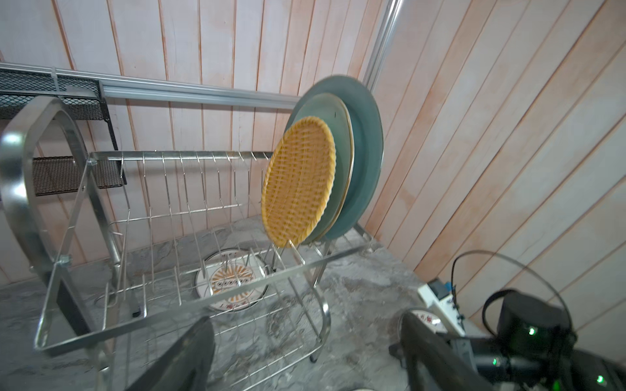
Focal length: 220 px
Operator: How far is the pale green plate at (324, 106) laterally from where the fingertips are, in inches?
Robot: About 1.1 inches right, I think.
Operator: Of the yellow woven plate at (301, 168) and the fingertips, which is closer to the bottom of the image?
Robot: The fingertips are nearer the bottom of the image than the yellow woven plate at (301, 168).
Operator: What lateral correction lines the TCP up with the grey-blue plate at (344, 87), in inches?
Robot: 2.1 inches right, roughly.
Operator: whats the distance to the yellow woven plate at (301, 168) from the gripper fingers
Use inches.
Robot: I'd put it at 9.5 inches.
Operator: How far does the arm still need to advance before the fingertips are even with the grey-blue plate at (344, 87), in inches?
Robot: The grey-blue plate at (344, 87) is 10.2 inches ahead.
